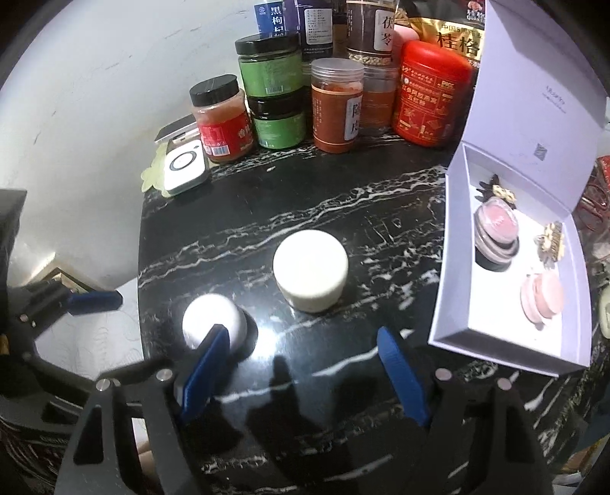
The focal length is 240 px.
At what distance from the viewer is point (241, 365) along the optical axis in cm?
17.8

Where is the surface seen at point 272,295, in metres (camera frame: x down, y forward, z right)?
(0.028, 0.204, -0.026)

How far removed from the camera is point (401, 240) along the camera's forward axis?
22.0cm

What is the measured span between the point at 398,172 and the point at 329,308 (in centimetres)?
19.5

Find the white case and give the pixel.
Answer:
[214,324]

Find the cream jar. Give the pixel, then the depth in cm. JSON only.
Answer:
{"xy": [311, 276], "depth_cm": 15.7}

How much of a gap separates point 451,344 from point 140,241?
0.355 m

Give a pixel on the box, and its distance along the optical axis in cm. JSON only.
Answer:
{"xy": [454, 244], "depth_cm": 19.1}

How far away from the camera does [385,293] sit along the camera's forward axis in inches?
7.79

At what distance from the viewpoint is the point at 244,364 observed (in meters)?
0.178

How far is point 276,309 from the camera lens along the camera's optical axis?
0.198 meters

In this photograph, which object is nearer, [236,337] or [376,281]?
[236,337]

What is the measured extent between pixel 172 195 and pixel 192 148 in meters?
0.078

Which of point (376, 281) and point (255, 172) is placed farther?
point (255, 172)

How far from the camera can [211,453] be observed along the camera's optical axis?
0.463 feet

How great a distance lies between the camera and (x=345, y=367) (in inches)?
6.81

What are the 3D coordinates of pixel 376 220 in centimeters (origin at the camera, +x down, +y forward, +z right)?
(-4.5, 23.2, 7.7)

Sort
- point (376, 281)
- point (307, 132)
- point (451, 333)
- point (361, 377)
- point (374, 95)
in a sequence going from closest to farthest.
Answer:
point (451, 333) < point (361, 377) < point (376, 281) < point (374, 95) < point (307, 132)

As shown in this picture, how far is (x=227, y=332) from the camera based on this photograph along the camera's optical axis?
0.368ft

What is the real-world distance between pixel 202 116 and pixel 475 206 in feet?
1.153
